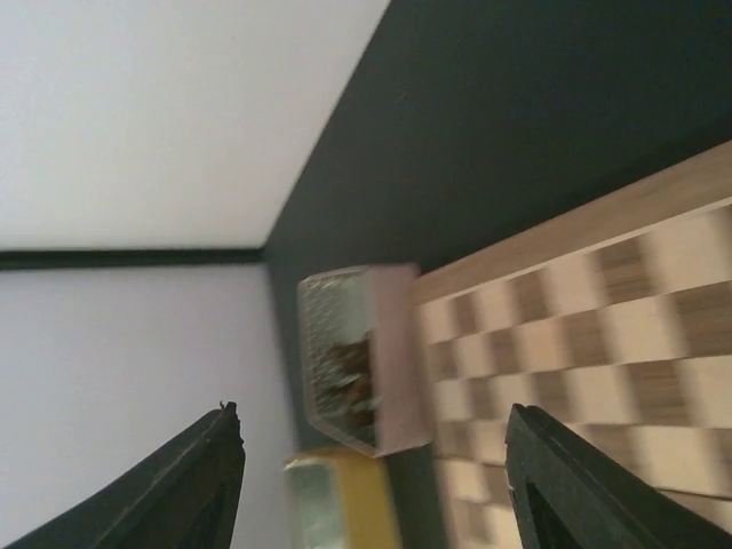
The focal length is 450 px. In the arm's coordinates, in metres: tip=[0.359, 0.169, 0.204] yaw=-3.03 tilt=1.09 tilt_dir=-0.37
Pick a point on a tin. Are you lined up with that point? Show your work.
Tin: at (400, 344)
Spot straight below the gripper: right of the picture
Gap right in the picture ≈ -0.259 m
Gap up in the picture ≈ -0.040 m
Picture right, in the arm's axes = (cos(yaw), sin(yaw)) = (cos(-3.03), sin(-3.03)) = (-0.994, -0.111)
Picture up, in the arm's axes = (-sin(yaw), cos(yaw)) = (0.111, -0.994)
Move = gap right × picture right + gap up × picture up = -0.259 × (-0.994, -0.111) + (-0.040) × (0.111, -0.994) = (0.253, 0.069) m
Target = tip + move = (0.359, 0.169) + (0.253, 0.069) = (0.612, 0.238) m
Distance to move = √(0.253² + 0.069²) = 0.262 m
Lined up (within 0.02 m)? 0.262 ≥ 0.02, so no
